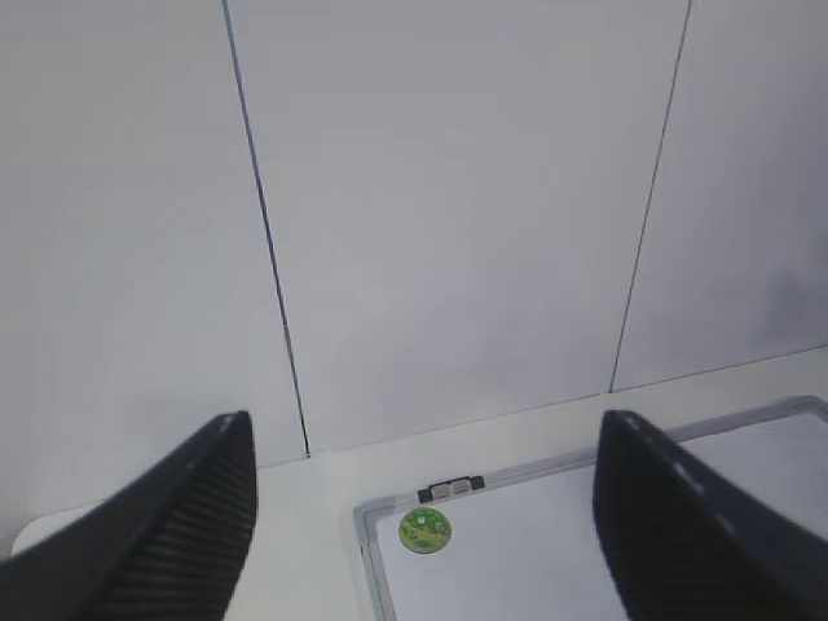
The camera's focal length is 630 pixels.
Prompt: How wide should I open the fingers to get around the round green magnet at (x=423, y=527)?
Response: 5.4 cm

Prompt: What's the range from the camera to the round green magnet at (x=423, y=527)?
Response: 66.6 cm

